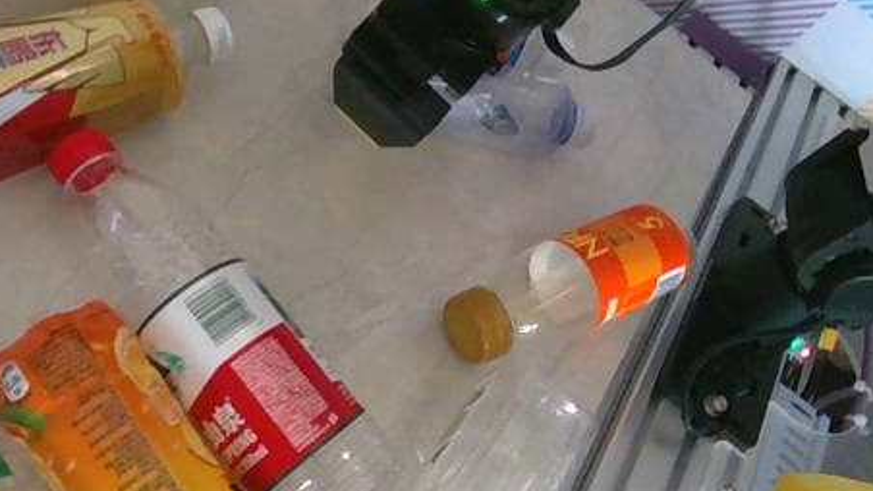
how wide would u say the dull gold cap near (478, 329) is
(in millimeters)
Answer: 37 mm wide.
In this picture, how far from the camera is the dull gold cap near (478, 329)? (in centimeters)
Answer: The depth is 40.1 cm.
